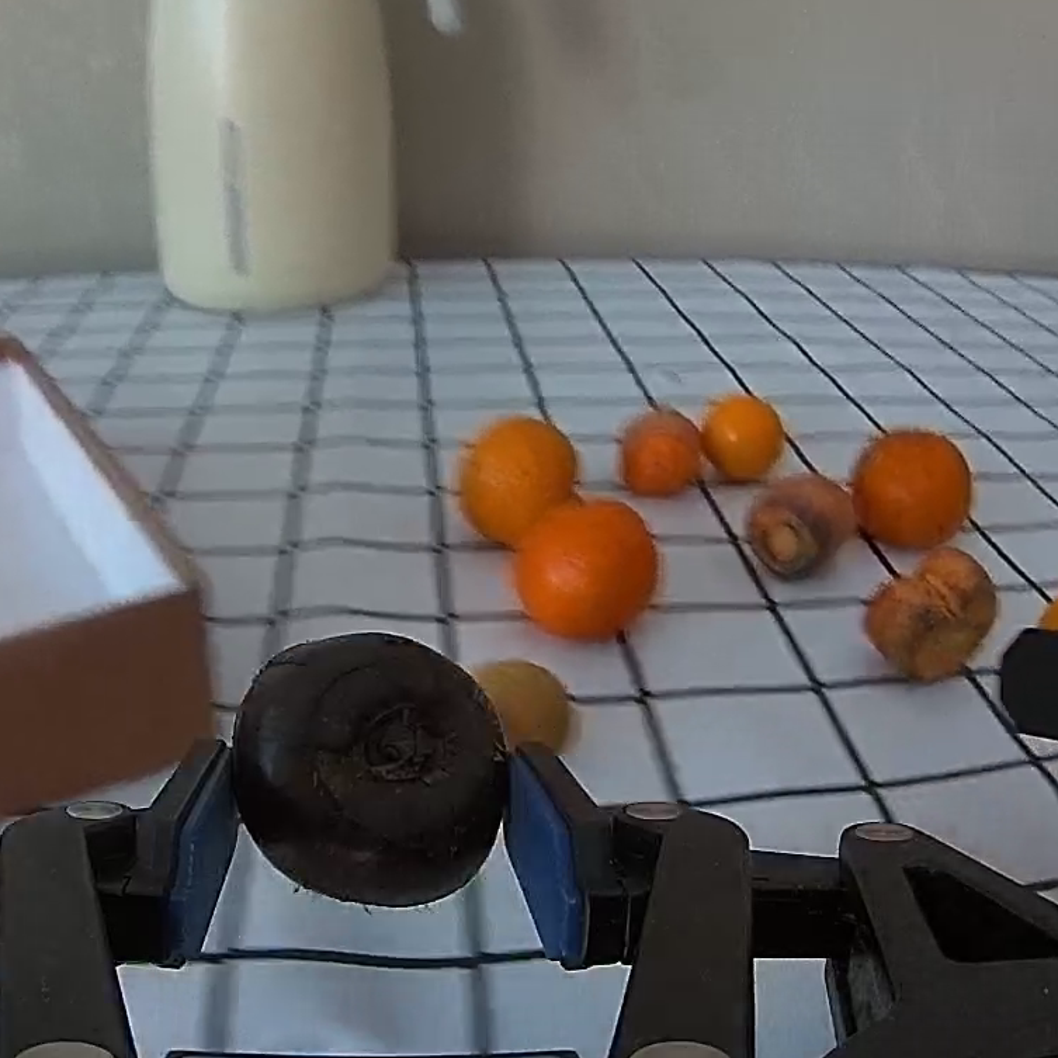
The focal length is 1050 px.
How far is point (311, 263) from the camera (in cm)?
54.7
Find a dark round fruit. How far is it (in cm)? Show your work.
Location: (370, 749)
Opposite edges: (370, 632), (370, 904)
Apparent size = 904 - 632 = 272 px
Actual size ≈ 3.9 cm
Distance from the camera = focal length · actual size / apparent size = 1050 · 3.9 / 272 = 15.1 cm
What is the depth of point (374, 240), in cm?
57.3
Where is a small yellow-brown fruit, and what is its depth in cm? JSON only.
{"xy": [932, 617], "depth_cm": 23.8}
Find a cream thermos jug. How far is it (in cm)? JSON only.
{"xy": [269, 65], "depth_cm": 50.1}
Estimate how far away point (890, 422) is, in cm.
41.1
